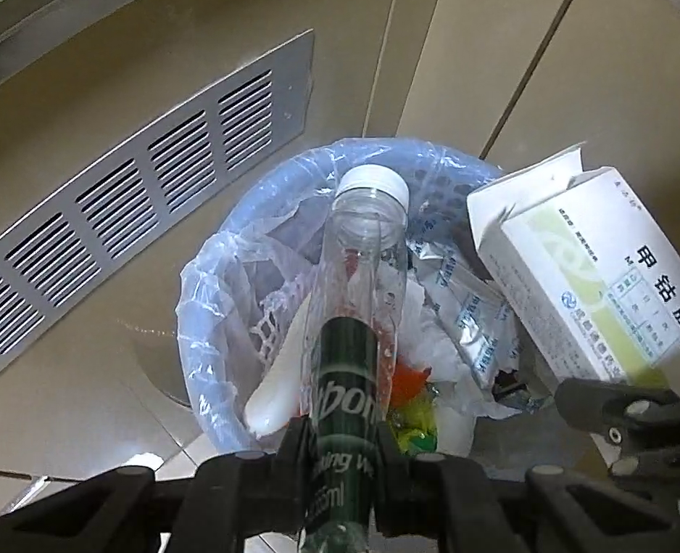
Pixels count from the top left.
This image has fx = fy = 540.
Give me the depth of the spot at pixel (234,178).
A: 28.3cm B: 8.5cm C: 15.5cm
A
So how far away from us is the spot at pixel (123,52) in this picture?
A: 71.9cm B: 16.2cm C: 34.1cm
B
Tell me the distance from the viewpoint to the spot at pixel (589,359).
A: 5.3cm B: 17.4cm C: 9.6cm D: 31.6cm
B
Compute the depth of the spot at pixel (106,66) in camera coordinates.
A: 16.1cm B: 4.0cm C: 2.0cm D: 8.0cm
A
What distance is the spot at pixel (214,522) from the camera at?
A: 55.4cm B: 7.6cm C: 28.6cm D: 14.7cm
B
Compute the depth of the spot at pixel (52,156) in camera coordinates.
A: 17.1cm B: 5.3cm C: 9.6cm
A
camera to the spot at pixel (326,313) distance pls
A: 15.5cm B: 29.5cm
A
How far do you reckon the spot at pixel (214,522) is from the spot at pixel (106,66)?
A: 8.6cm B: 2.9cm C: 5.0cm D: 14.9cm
D
